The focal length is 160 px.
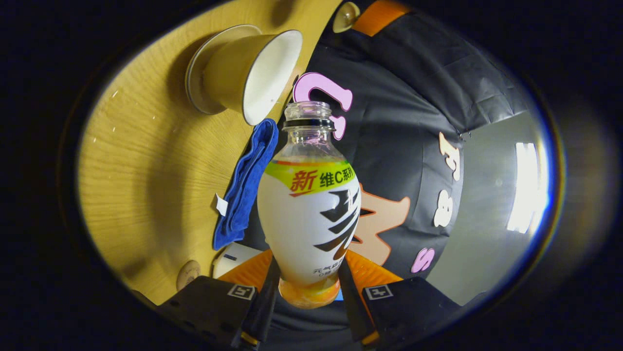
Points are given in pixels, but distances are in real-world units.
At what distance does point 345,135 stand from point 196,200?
64.7cm

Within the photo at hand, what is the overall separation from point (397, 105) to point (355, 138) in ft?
1.402

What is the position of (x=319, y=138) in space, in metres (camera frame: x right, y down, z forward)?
(0.004, -0.025, 0.083)

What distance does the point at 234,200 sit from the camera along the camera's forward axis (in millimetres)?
333

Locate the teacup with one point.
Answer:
(248, 72)

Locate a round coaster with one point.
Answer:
(188,274)

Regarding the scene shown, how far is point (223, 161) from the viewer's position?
25.3 centimetres

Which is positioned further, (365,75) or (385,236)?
(365,75)

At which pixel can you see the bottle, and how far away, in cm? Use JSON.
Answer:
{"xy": [309, 209], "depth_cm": 6.8}

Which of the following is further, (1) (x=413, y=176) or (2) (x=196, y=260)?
(1) (x=413, y=176)

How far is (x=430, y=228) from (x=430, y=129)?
0.714 m

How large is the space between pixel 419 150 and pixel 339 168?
0.900 meters

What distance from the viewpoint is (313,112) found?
79 millimetres

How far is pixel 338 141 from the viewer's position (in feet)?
2.200

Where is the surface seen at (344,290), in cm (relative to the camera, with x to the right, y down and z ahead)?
(2.1, 7.9, 7.4)

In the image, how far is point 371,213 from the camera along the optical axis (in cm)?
59.6

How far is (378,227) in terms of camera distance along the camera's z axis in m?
0.603

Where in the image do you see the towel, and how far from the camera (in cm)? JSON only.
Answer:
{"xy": [246, 185], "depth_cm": 37.2}

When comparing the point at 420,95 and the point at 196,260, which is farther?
the point at 420,95

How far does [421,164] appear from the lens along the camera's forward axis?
70.5 centimetres

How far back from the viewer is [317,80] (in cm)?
59.3
